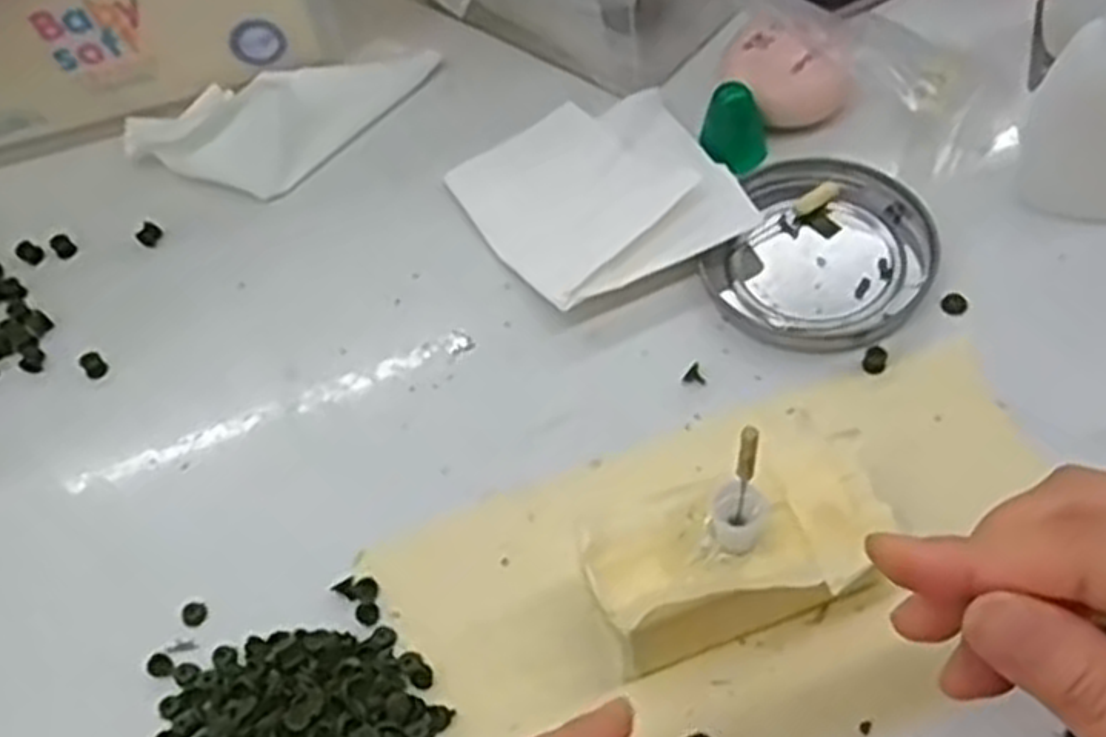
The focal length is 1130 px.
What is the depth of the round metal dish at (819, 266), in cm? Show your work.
Edges: (703, 255), (940, 254)
Real size ≈ 8.1 cm
Size in pixels = √((940 - 703)² + (255 - 254)²) = 237 px
Distance = focal length × real size / size in pixels = 1130 × 8.1 / 237 = 38.6 cm
